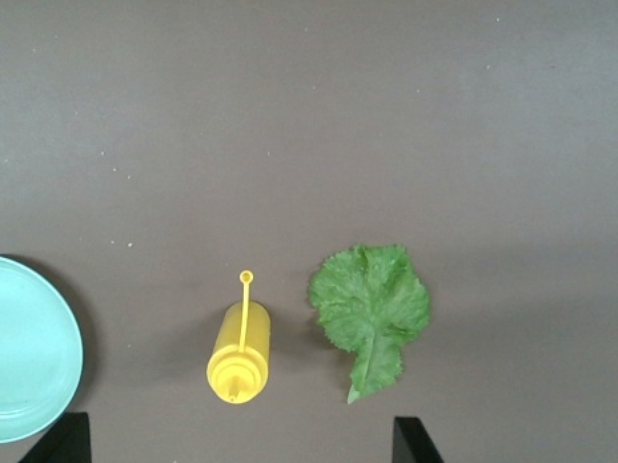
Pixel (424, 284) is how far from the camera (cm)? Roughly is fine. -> 54 centimeters
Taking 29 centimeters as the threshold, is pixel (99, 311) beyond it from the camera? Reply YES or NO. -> YES
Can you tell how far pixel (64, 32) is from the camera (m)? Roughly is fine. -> 0.49 meters
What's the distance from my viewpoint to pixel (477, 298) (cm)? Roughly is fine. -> 55 centimeters
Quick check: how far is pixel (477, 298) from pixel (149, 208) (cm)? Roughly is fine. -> 35 centimeters
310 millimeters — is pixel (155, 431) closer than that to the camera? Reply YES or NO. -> NO
